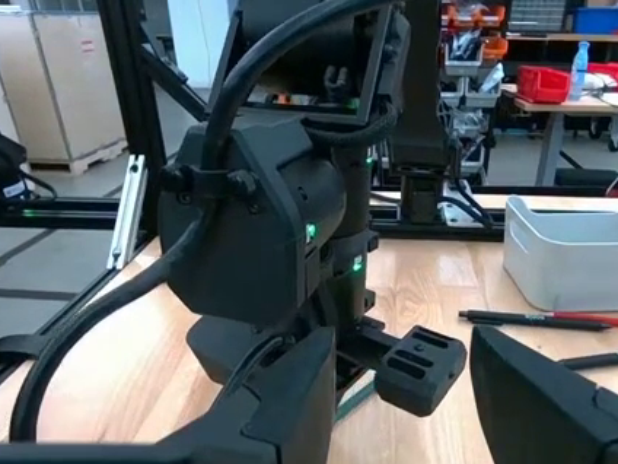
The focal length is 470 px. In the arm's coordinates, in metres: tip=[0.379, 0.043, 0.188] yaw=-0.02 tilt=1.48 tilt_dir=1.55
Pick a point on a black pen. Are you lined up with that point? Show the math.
Black pen: pixel (468, 314)
Where the gripper would land if lowered vertically: below the image
Offset right in the image ≈ 0.098 m
Offset up in the image ≈ 0.310 m
Image right, in the arm's axes = (cos(yaw), sin(yaw)) = (cos(-0.02), sin(-0.02)) = (1.000, -0.020)
Image up, in the arm's axes = (-sin(yaw), cos(yaw)) = (0.020, 1.000)
Move = offset right × image right + offset up × image up = 0.098 × (1.000, -0.020) + 0.310 × (0.020, 1.000) = (0.104, 0.308) m
New position = tip + move = (0.379, 0.043) + (0.104, 0.308) = (0.483, 0.351) m
Length of the move = √(0.104² + 0.308²) = 0.325 m
Lined up (within 0.02 m)? 0.325 ≥ 0.02, so no
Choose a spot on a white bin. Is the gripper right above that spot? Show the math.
White bin: pixel (589, 261)
Where the gripper would land if lowered vertically: below the image
Offset right in the image ≈ 0.209 m
Offset up in the image ≈ 0.313 m
Image right, in the arm's axes = (cos(yaw), sin(yaw)) = (cos(-0.02), sin(-0.02)) = (1.000, -0.020)
Image up, in the arm's axes = (-sin(yaw), cos(yaw)) = (0.020, 1.000)
Move = offset right × image right + offset up × image up = 0.209 × (1.000, -0.020) + 0.313 × (0.020, 1.000) = (0.215, 0.309) m
New position = tip + move = (0.379, 0.043) + (0.215, 0.309) = (0.594, 0.352) m
Length of the move = √(0.215² + 0.309²) = 0.376 m
Lined up (within 0.02 m)? 0.376 ≥ 0.02, so no
